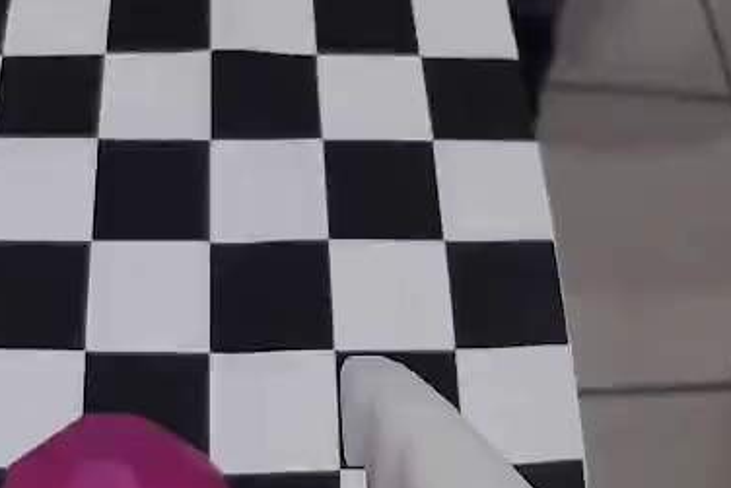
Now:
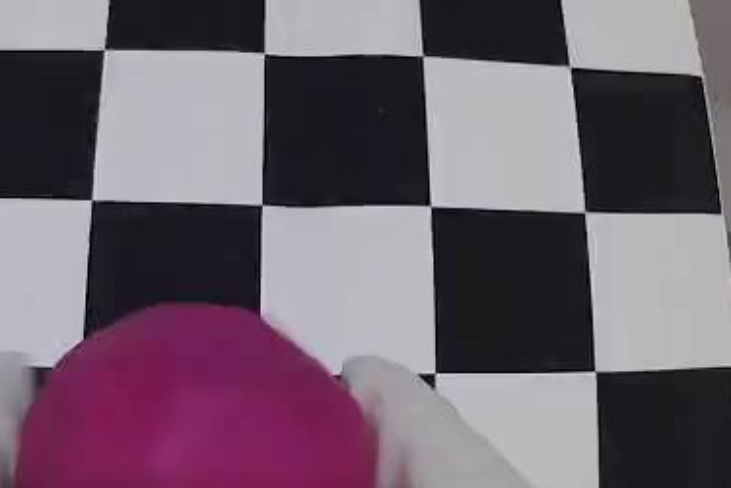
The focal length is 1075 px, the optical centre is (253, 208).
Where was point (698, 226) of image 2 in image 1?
[549, 355]
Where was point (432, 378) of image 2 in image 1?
[337, 474]
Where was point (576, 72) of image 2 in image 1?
[449, 245]
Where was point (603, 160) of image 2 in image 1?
[470, 309]
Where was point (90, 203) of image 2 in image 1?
[84, 352]
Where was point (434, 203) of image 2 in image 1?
[337, 347]
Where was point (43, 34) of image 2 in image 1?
[45, 230]
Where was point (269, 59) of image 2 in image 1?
[213, 246]
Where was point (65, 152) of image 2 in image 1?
[64, 318]
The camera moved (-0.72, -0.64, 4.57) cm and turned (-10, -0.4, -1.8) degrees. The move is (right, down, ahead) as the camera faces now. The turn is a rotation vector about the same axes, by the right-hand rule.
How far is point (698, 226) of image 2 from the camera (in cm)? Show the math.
Same point in image 1: (549, 355)
Lens distortion: too large to triangulate
Depth ~ 12.8 cm
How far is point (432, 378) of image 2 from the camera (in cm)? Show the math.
Same point in image 1: (337, 474)
Lens distortion: too large to triangulate
Depth ~ 12.0 cm
